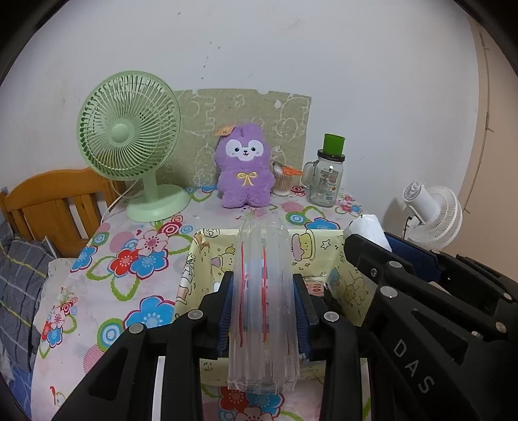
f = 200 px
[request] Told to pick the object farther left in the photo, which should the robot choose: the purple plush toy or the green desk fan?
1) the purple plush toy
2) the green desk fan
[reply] 2)
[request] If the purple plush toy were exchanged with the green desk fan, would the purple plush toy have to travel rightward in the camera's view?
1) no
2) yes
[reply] 1)
